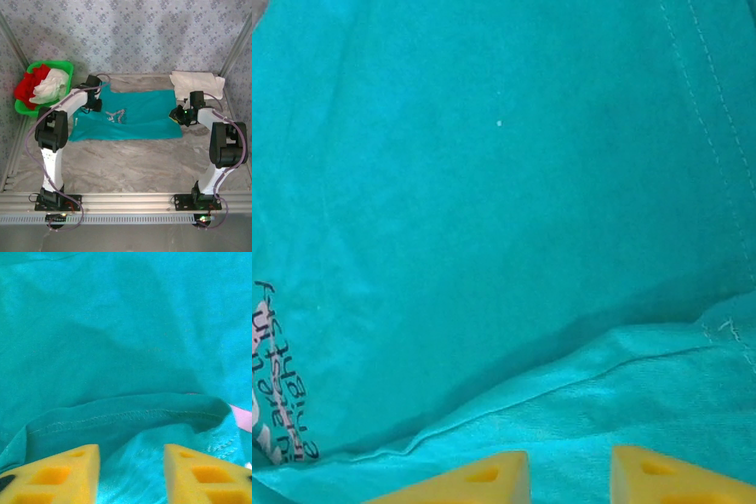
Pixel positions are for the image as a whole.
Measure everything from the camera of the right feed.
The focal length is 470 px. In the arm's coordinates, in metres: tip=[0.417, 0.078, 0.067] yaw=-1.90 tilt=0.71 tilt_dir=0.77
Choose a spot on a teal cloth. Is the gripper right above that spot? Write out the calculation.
Teal cloth: at (515, 183)
Where the gripper would land: (668, 401)
Error right in the image ~ -0.055 m
Error up in the image ~ 0.061 m
Image right, in the arm's axes = (cos(yaw), sin(yaw)) = (cos(-1.90), sin(-1.90)) = (-0.323, -0.946)
Image up, in the arm's axes = (-sin(yaw), cos(yaw)) = (0.946, -0.323)
Move = error right * image right + error up * image up = -0.055 * (-0.323, -0.946) + 0.061 * (0.946, -0.323) = (0.075, 0.032) m
Goal = tip + move = (0.417, 0.078) + (0.075, 0.032) = (0.492, 0.110) m
Length of the move = sqrt(0.075**2 + 0.032**2) = 0.082 m
Lined up (within 0.02 m)? 0.082 >= 0.02, so no
